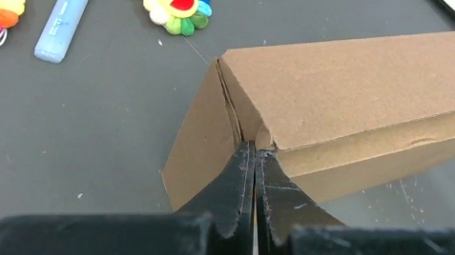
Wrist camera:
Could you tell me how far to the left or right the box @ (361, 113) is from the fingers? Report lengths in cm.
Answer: Just about 4.4 cm right.
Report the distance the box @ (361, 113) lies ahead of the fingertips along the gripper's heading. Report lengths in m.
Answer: Approx. 0.015 m.
